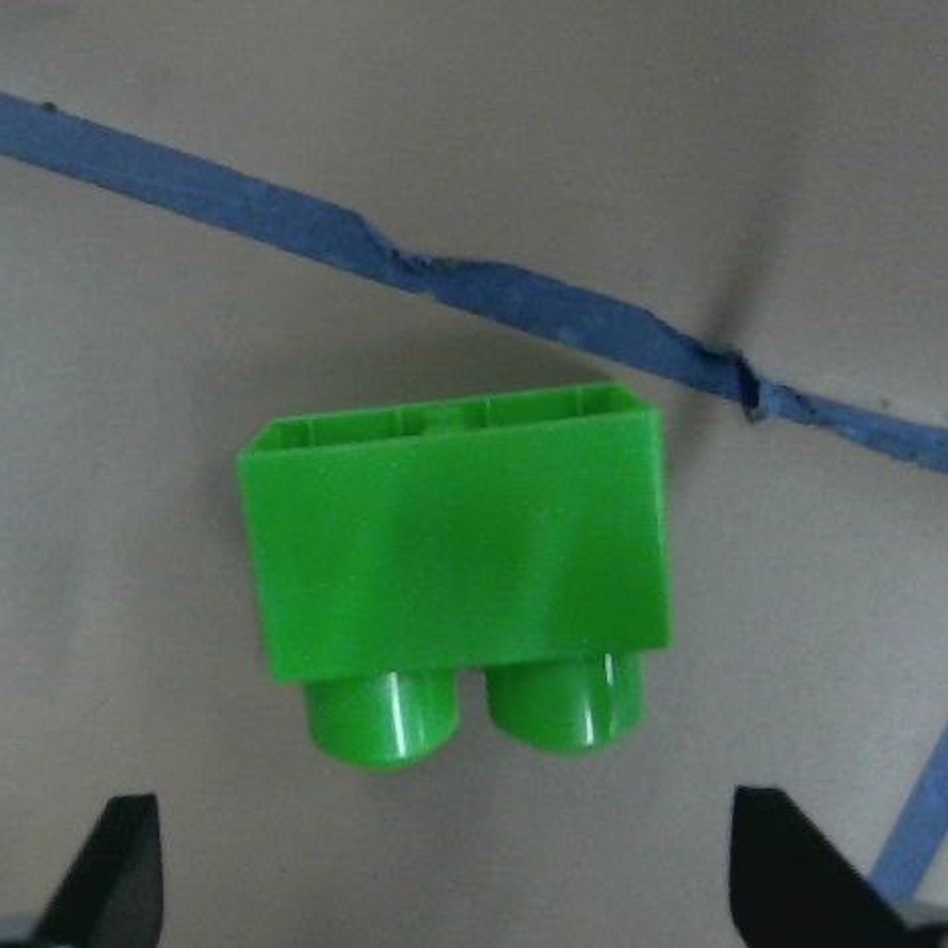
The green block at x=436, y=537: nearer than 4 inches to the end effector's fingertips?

Yep.

